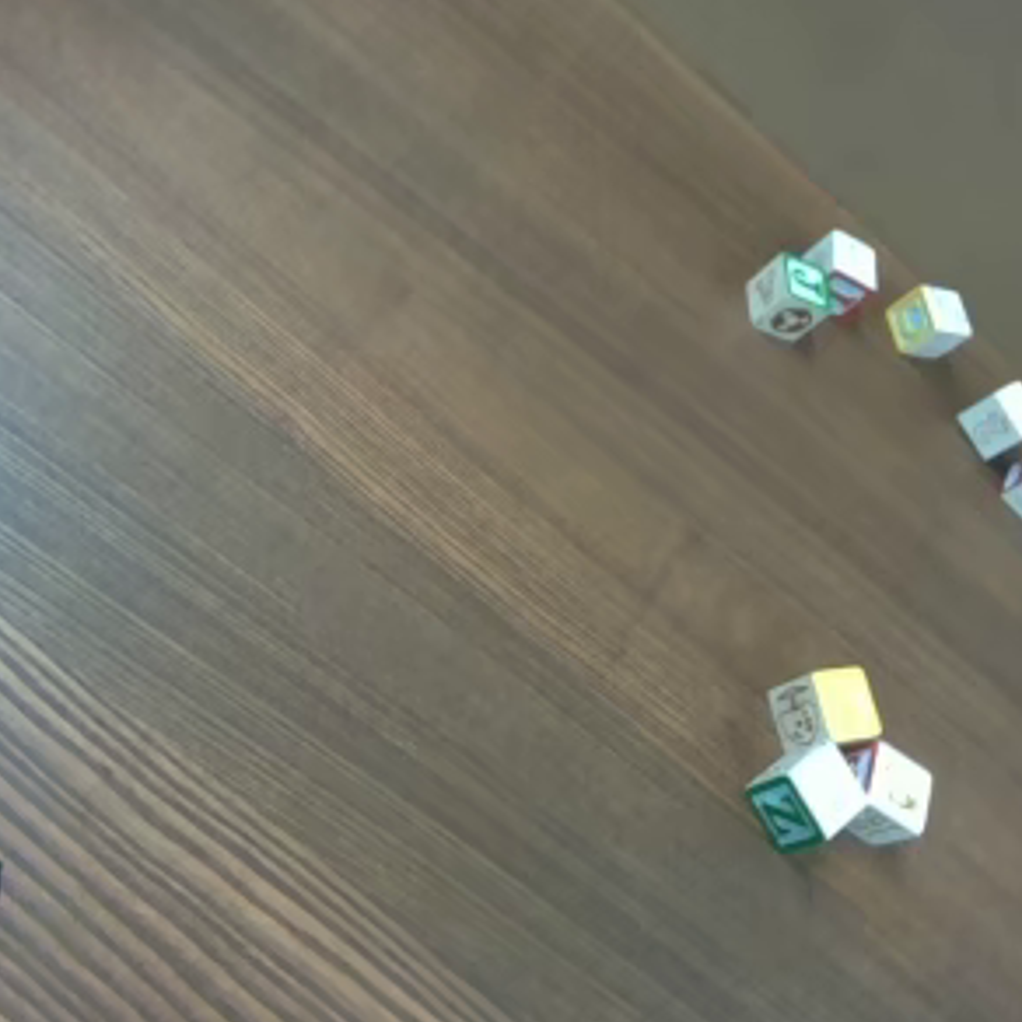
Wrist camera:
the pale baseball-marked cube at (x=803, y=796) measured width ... 0.042 meters
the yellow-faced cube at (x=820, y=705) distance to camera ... 0.465 meters
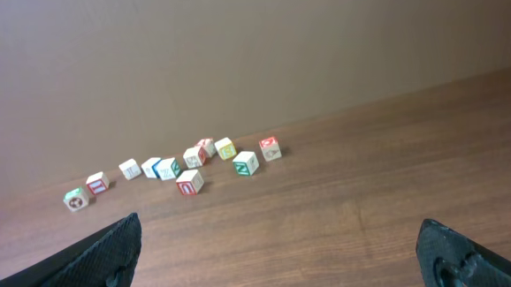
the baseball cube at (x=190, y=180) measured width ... 0.040 meters
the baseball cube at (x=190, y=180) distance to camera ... 0.468 meters
